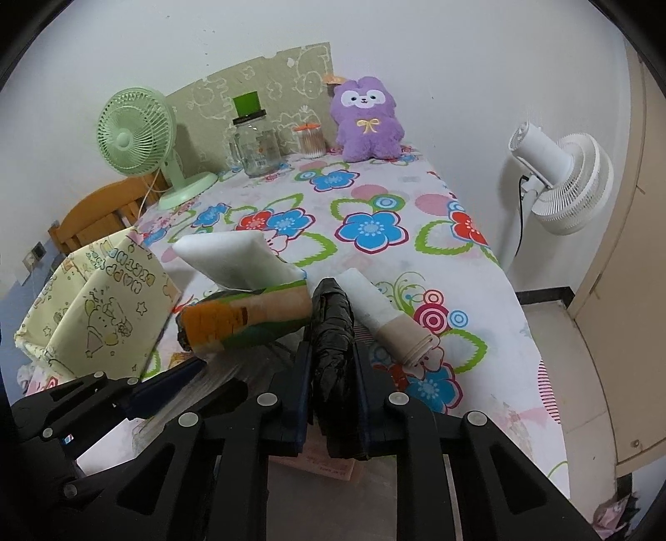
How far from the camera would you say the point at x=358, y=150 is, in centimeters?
around 44.2 cm
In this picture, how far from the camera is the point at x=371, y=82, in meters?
around 0.428 m
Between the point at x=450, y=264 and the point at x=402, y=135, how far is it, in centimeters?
around 36.5 cm
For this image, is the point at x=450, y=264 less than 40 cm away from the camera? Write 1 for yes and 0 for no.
1
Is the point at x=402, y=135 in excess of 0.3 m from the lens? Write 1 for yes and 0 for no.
1
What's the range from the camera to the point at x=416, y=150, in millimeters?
around 481 mm
